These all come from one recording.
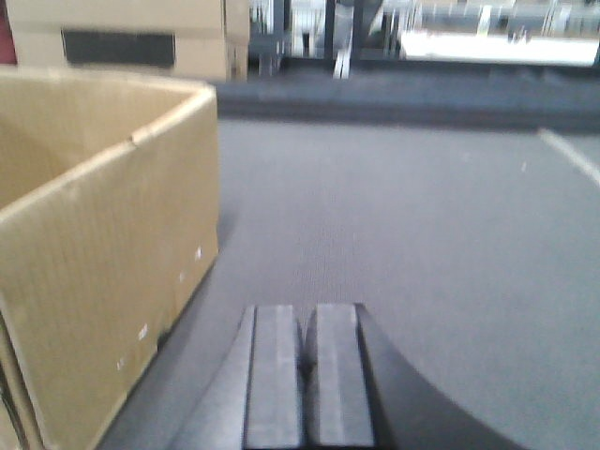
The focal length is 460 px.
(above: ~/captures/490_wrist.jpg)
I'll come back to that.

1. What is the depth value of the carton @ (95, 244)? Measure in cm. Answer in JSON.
{"value_cm": 28.5}
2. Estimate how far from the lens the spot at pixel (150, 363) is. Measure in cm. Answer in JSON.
{"value_cm": 39.1}
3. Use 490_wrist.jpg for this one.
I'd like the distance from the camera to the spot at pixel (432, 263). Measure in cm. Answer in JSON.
{"value_cm": 53.5}
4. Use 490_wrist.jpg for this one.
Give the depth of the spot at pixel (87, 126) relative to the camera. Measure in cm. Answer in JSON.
{"value_cm": 49.7}
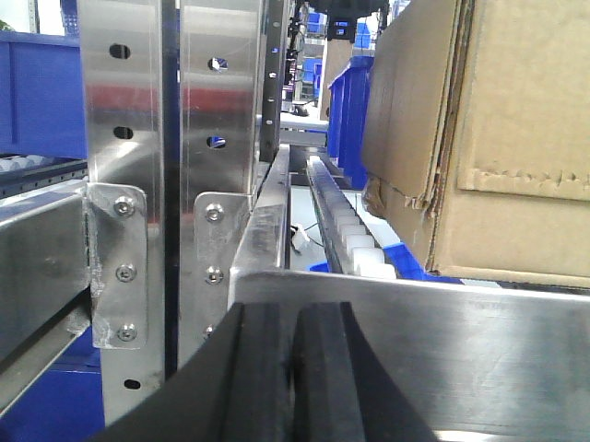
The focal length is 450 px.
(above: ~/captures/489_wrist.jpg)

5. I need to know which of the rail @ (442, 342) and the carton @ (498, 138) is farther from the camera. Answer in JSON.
{"value": "carton"}
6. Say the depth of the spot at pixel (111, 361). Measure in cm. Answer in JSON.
{"value_cm": 32.7}
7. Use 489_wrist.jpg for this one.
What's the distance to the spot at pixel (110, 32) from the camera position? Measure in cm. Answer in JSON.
{"value_cm": 27.5}
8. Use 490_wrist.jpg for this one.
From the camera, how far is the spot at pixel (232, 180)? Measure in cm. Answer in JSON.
{"value_cm": 72.1}
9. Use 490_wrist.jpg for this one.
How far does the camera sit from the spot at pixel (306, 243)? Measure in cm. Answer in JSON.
{"value_cm": 56.8}
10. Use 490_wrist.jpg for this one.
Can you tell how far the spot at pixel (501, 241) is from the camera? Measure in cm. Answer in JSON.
{"value_cm": 58.2}
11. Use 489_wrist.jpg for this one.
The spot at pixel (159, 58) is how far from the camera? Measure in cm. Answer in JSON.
{"value_cm": 27.3}
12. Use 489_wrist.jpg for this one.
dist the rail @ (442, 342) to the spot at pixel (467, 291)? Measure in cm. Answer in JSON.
{"value_cm": 2.8}
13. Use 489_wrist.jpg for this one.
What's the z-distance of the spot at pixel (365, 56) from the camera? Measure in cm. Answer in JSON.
{"value_cm": 63.9}
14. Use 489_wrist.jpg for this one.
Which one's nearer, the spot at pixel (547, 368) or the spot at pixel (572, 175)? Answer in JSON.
{"value": "spot at pixel (547, 368)"}
